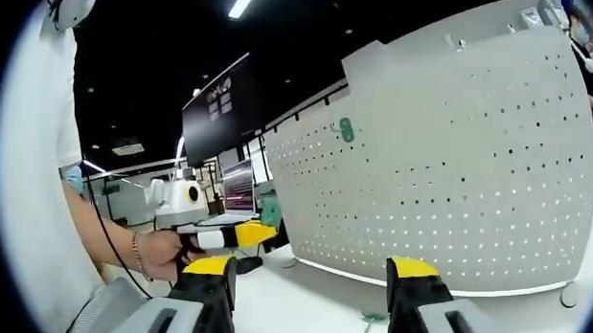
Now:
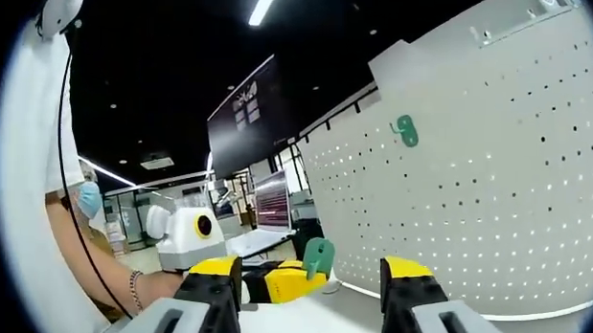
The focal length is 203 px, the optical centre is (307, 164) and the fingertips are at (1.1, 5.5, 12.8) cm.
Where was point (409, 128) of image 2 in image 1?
[348, 128]
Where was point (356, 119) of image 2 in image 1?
[323, 112]
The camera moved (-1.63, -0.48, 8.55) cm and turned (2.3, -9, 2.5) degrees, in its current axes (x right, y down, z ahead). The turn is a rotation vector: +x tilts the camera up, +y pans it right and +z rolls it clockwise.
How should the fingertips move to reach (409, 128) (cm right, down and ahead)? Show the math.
Match in image 1: (348, 128)
Lens distortion: too large to triangulate
Depth by eye ≈ 25.2 cm
Right of the camera ≈ 14.0 cm
Down from the camera ≈ -5.0 cm
From the fingertips = (right, down, depth) - fingertips = (14.0, -5.0, 25.2) - (1.1, 5.5, 12.8) = (12.9, -10.5, 12.4) cm
Would closing now pinch that exact spot? no
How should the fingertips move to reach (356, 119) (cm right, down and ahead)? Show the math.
Match in image 1: (323, 112)
Lens distortion: too large to triangulate
Depth by eye ≈ 33.3 cm
Right of the camera ≈ 8.3 cm
Down from the camera ≈ -7.8 cm
From the fingertips = (right, down, depth) - fingertips = (8.3, -7.8, 33.3) - (1.1, 5.5, 12.8) = (7.2, -13.3, 20.5) cm
Would closing now pinch that exact spot? no
